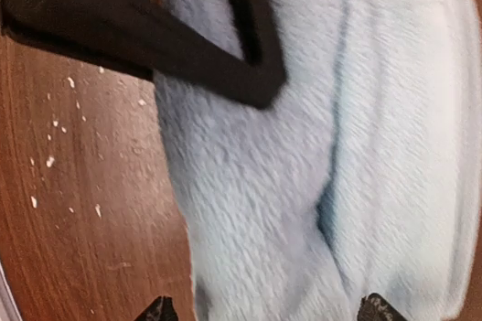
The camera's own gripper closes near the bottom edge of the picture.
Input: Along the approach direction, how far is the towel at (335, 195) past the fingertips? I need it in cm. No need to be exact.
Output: 4
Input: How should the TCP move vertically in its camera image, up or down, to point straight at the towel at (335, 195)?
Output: up
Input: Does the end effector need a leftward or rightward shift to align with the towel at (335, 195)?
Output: right
